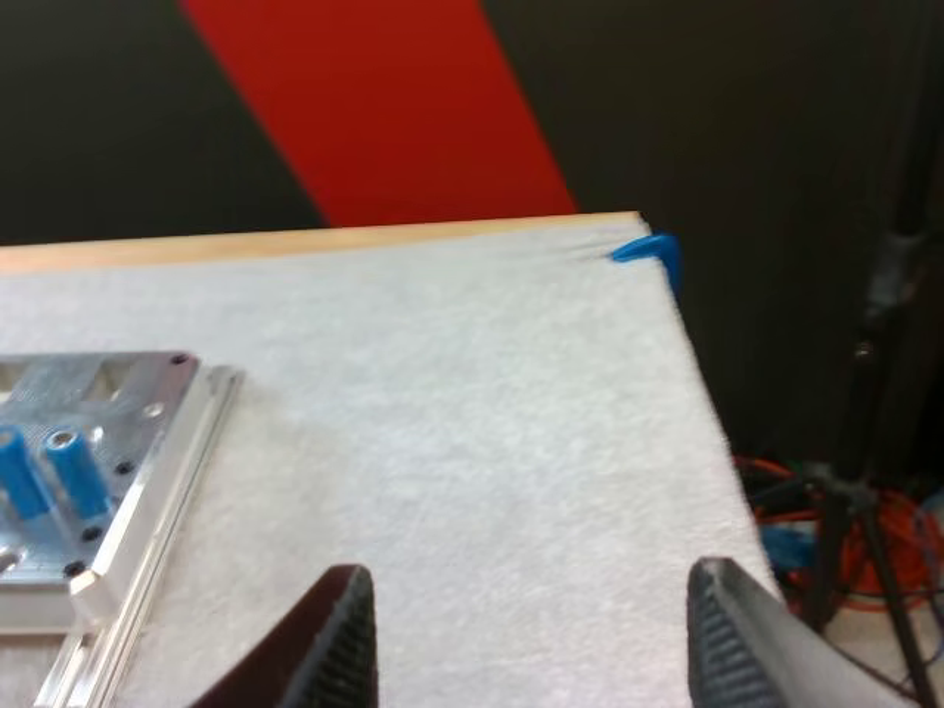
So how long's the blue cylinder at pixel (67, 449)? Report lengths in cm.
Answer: It's about 4.6 cm long.
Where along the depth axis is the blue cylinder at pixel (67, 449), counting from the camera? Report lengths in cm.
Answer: Roughly 43.6 cm.
